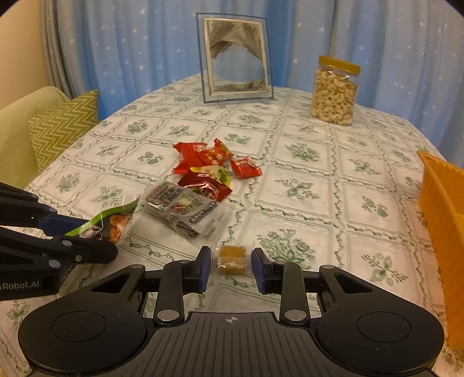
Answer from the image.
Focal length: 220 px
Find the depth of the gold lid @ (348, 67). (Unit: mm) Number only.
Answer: 325
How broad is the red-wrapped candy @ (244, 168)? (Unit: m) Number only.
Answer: 0.029
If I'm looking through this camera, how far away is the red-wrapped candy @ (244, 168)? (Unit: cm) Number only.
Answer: 24.7
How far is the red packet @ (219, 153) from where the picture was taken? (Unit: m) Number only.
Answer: 0.264
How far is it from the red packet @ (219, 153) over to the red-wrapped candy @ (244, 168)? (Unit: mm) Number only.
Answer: 39
